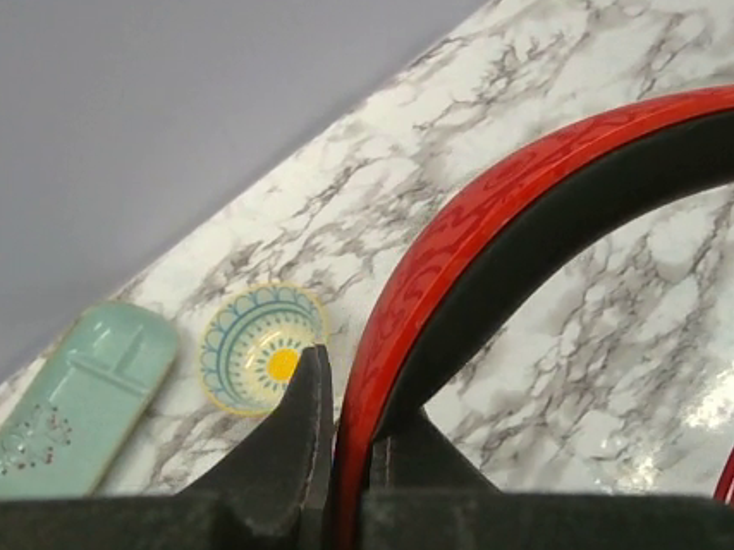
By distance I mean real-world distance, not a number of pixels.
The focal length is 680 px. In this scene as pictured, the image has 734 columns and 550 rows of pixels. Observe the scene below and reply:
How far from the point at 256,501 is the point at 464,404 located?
504 millimetres

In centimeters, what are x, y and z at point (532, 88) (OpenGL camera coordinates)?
(17.7, 19.9, -71.4)

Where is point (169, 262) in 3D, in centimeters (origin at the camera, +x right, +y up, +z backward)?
(-21.4, 1.4, -74.2)

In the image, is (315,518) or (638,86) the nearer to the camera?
(315,518)

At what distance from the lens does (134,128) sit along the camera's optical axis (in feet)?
2.124

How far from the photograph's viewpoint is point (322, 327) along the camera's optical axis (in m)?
0.606

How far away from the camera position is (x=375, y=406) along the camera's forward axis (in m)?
0.099

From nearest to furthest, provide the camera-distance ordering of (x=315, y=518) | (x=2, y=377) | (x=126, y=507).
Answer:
(x=126, y=507) < (x=315, y=518) < (x=2, y=377)

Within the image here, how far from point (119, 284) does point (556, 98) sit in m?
0.508

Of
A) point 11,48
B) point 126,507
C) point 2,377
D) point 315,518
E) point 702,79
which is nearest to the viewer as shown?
point 126,507

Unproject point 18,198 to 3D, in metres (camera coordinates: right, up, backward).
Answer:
(-0.315, 0.069, -0.622)

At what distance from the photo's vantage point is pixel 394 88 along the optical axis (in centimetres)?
77.3

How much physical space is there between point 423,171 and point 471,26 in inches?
8.39

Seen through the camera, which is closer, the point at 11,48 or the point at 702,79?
the point at 11,48

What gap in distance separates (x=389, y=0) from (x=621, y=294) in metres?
0.398

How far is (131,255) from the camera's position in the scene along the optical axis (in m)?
0.736

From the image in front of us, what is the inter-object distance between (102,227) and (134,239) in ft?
0.133

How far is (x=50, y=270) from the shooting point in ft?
2.263

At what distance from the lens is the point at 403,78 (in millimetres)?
779

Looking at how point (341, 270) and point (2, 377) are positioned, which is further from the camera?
point (2, 377)

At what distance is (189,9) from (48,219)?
238 millimetres

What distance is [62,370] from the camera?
2.255 ft

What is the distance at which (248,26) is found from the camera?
64.9 centimetres
